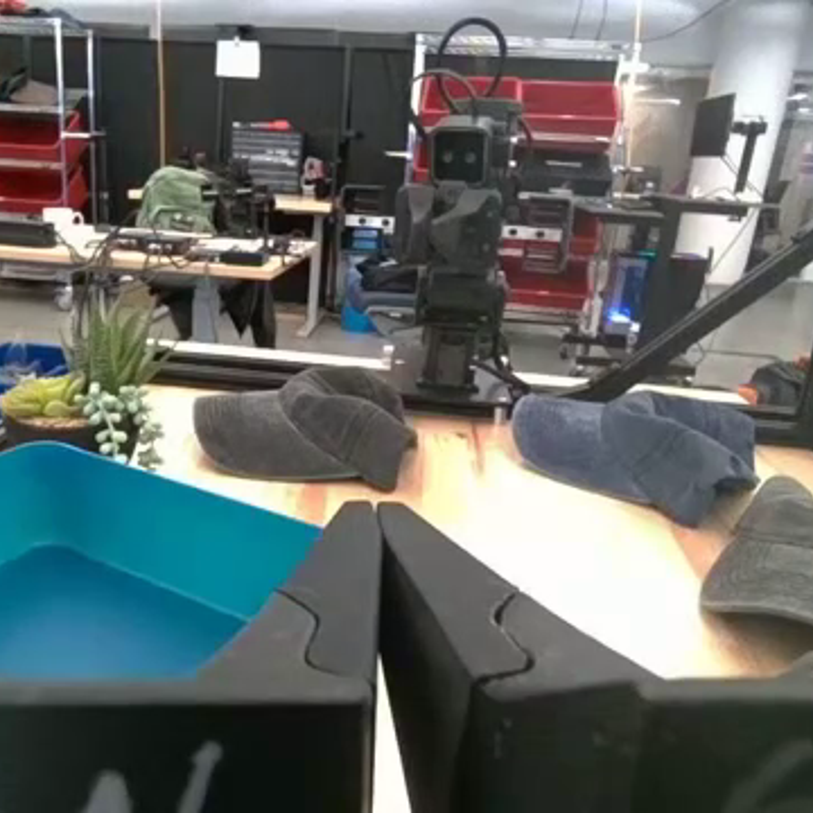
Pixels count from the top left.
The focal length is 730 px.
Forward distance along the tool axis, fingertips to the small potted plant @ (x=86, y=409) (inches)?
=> 15in
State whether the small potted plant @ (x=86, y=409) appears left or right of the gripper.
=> Left
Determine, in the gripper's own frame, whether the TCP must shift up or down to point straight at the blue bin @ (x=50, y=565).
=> Down
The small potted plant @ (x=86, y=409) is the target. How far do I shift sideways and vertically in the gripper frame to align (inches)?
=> Left 7in / down 5in
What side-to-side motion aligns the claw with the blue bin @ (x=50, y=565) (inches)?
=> Left 7in
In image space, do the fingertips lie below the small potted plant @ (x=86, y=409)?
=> Yes
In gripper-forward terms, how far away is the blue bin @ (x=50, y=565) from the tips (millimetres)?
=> 297mm
